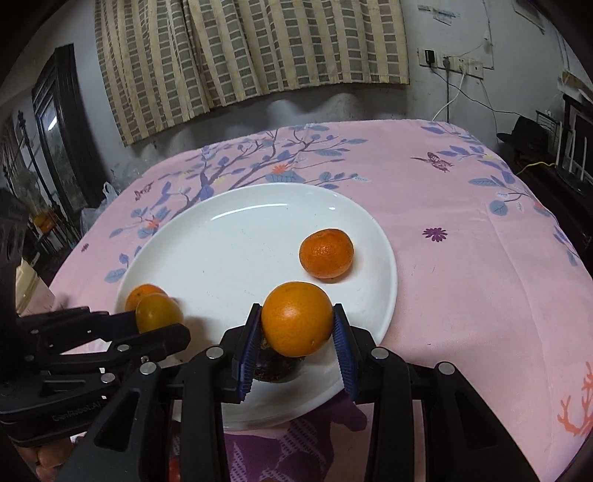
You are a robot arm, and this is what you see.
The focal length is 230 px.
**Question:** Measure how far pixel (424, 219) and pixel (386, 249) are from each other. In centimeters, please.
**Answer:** 9.5 centimeters

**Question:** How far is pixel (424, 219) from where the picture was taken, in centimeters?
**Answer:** 21.9 centimeters

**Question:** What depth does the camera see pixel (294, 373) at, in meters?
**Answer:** 0.131 meters

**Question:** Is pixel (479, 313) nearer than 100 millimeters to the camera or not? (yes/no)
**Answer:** no

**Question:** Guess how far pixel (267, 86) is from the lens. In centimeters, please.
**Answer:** 74.7 centimeters

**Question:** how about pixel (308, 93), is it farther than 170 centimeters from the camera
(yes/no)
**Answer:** no

